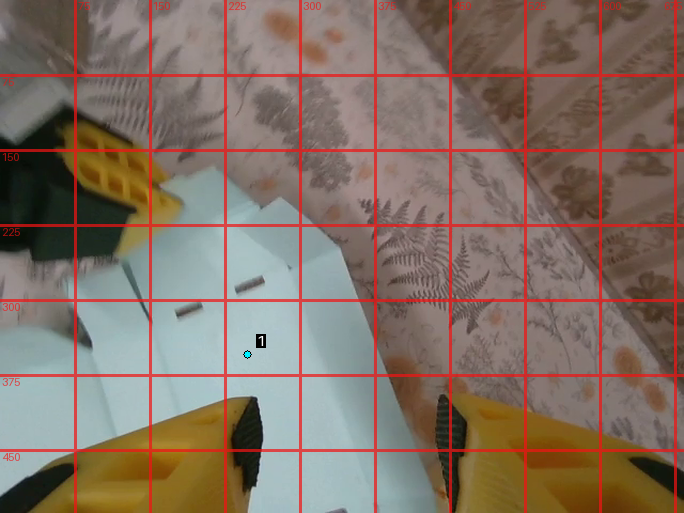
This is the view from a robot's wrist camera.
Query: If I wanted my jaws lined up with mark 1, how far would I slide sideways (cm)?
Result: left: 6.3
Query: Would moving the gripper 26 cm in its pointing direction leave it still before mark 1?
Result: no
